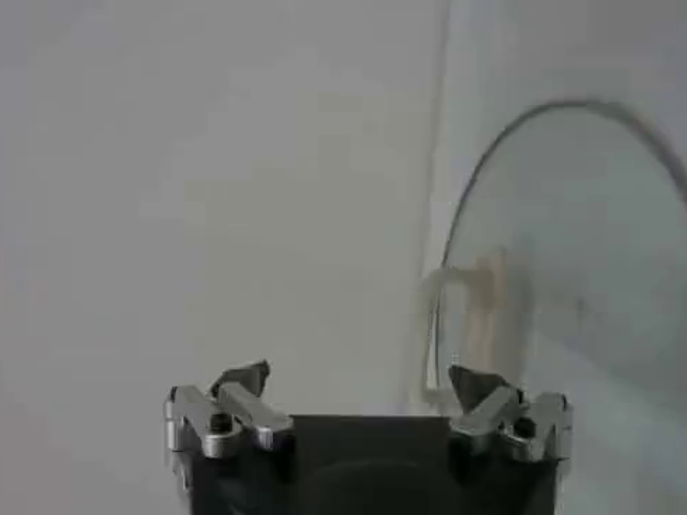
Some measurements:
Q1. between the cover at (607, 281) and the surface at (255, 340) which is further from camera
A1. surface at (255, 340)

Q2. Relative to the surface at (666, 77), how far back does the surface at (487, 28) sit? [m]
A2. 0.174

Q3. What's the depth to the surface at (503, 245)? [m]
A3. 0.333

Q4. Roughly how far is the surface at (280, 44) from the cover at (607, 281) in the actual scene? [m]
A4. 0.381

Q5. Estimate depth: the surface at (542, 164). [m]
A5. 0.287

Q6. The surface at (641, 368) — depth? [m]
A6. 0.205

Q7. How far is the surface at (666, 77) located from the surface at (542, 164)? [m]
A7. 0.093

